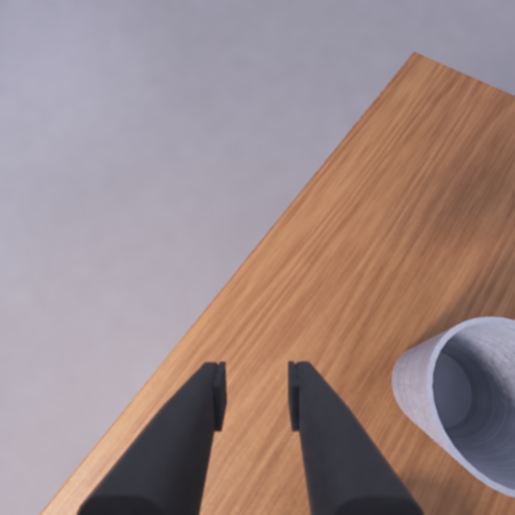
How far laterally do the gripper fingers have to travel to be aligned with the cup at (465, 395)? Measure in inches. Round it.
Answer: 6 inches right
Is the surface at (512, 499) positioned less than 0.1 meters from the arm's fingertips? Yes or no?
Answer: no
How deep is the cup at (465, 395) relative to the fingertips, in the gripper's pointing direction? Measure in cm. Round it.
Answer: 10 centimeters
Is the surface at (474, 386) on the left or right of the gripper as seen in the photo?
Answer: right
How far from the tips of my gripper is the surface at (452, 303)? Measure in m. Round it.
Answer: 0.21 meters
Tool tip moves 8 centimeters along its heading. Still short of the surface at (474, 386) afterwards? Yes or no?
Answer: yes
